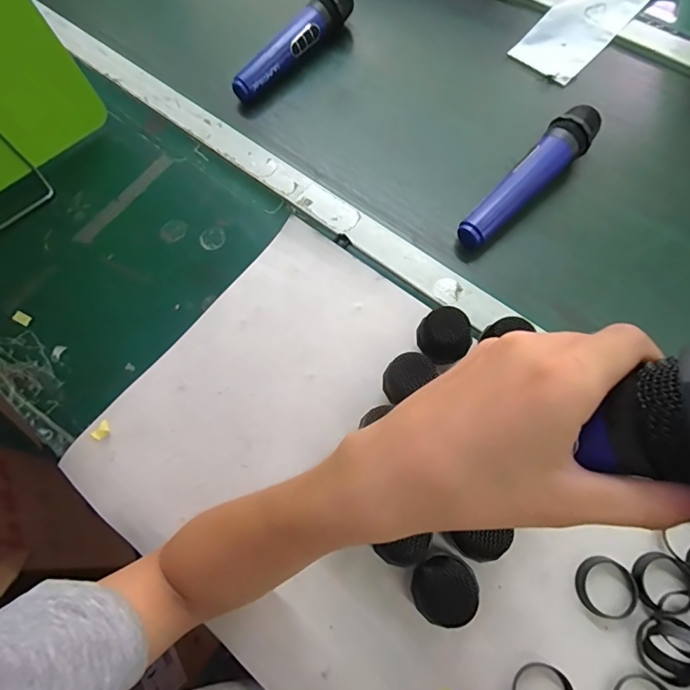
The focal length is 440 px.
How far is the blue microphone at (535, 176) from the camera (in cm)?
47.0
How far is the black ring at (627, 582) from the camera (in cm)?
34.8
